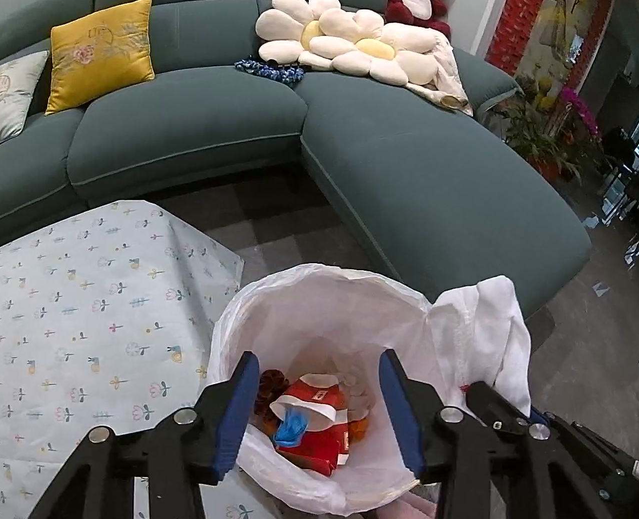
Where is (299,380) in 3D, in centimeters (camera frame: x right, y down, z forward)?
(-2.9, 17.0, 41.0)

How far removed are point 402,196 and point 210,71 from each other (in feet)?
2.669

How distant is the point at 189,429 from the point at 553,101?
9.223ft

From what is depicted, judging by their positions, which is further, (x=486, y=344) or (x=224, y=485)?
(x=224, y=485)

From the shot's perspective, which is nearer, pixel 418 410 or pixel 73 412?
pixel 418 410

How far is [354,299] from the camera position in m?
0.361

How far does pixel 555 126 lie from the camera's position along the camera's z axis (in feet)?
6.080

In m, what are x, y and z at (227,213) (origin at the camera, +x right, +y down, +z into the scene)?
(-0.316, -0.160, 1.020)

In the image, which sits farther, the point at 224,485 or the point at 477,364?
the point at 224,485

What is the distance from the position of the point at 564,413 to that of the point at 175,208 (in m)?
1.565

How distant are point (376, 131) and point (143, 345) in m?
0.689

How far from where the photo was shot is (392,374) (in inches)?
4.13

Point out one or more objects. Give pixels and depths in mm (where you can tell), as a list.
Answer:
- dark green corner sofa (416,177): 620 mm
- floral cloth (42,327)
- blue scrap (289,429): 330 mm
- red carton (317,438): 350 mm
- white liner (317,277): 329 mm

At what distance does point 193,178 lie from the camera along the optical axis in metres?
0.821

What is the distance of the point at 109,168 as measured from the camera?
24.47 inches

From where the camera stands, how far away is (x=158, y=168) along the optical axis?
2.303 feet

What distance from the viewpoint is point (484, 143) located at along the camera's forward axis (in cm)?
81.8

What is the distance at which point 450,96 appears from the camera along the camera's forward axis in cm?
87.9
